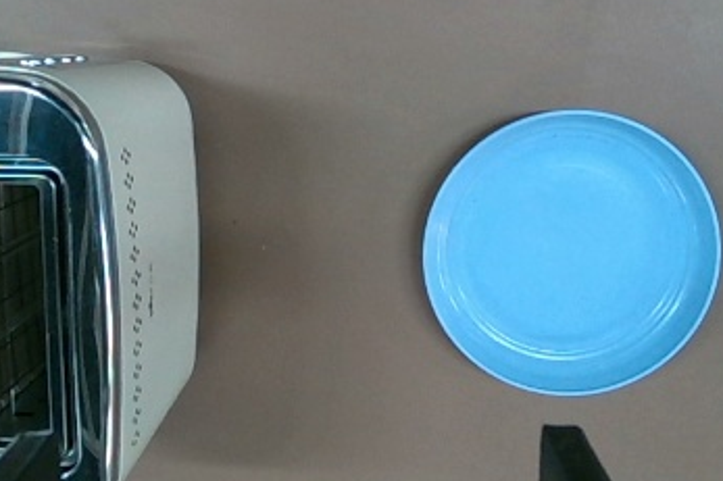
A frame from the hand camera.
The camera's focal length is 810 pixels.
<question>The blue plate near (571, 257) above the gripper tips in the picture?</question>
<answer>yes</answer>
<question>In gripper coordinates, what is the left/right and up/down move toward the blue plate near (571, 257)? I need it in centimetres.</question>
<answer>right: 15.7, down: 5.2</answer>
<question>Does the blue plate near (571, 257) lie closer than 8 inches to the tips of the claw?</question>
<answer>no</answer>
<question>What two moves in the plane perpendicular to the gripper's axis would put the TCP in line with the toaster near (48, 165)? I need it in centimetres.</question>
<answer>left: 13.9, up: 3.1</answer>
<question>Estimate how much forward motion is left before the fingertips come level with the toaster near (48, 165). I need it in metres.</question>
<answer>0.226</answer>
